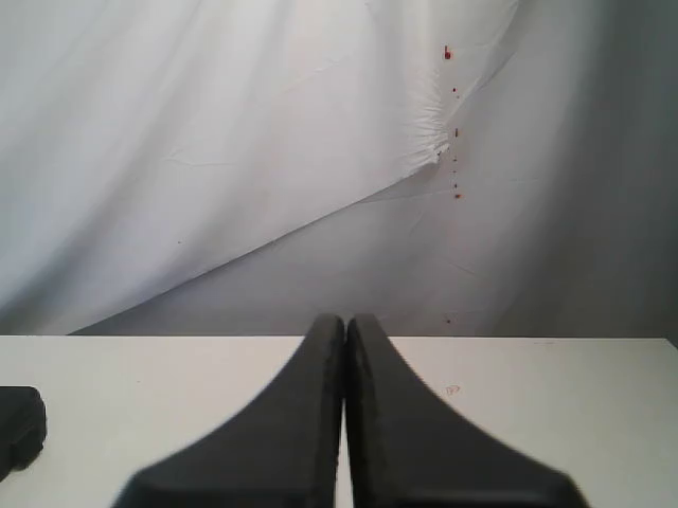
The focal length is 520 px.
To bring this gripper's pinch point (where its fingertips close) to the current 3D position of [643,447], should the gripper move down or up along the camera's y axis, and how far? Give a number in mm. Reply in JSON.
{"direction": "down", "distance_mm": 160}

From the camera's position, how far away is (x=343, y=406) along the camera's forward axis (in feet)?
0.357

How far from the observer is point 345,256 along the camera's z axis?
971mm

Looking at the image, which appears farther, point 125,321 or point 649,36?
point 125,321

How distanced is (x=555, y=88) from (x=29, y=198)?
3.139ft

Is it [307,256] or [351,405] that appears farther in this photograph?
[307,256]

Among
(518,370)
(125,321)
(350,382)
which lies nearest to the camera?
(350,382)

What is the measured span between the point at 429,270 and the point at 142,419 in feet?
1.847

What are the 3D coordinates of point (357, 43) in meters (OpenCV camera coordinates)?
(0.032, -0.308, 0.856)

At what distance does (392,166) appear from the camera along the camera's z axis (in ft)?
2.971

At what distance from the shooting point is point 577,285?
92.8 centimetres

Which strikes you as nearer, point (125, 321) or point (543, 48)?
point (543, 48)

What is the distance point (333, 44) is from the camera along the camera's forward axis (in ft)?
2.822

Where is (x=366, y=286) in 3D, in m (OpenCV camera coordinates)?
(0.053, 0.102, 0.984)

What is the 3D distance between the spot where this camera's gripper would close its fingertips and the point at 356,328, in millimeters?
19

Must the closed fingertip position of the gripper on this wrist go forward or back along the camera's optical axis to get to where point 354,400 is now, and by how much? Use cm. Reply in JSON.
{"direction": "back", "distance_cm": 2.4}

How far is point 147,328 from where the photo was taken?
1.075 meters

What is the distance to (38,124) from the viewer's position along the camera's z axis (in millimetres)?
947

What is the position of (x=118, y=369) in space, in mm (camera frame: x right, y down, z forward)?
(-280, 175, 669)

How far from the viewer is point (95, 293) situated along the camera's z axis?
1055mm

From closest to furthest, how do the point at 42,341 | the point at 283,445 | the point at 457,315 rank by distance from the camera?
the point at 283,445, the point at 42,341, the point at 457,315

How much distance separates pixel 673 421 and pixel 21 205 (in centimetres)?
107.2

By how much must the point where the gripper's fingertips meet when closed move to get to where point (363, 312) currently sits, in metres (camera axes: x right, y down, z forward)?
(0.048, 0.121, 0.882)

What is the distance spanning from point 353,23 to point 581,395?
2.074ft

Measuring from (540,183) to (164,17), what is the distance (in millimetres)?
687

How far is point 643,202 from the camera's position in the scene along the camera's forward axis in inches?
34.32

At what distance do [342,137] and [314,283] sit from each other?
0.284 m
